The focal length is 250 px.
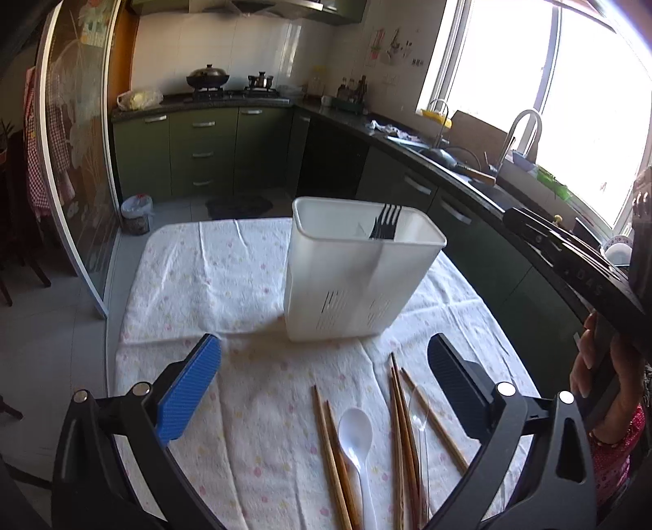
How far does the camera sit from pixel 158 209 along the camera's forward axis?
1.53 metres

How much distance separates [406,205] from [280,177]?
1.29m

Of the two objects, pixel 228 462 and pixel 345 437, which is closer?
pixel 228 462

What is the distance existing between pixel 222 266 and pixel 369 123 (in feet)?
3.90

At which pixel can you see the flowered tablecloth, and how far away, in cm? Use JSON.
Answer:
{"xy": [212, 277], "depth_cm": 33.2}

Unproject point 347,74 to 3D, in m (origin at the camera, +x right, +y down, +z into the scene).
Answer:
(0.193, -1.585, 1.614)

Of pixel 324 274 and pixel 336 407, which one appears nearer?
pixel 324 274

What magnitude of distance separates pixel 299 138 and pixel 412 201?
40.75 inches

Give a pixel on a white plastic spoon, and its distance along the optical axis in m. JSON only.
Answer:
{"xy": [357, 428], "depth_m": 0.213}

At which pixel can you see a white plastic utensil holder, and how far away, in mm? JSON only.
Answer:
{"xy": [359, 281], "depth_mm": 227}

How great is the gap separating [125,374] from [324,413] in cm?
22.9

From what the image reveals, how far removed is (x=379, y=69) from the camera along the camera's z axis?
1.39 m

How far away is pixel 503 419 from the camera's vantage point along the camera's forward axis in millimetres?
49

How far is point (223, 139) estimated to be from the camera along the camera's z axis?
1444mm

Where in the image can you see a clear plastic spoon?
(420,412)

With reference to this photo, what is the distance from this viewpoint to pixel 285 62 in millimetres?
1632

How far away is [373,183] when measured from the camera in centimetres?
103.2

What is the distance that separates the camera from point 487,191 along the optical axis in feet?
2.95

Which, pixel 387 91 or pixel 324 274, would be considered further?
pixel 387 91

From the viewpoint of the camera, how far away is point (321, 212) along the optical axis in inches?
9.17

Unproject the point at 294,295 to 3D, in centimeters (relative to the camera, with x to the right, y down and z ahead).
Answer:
(-2.7, 2.6, 23.1)
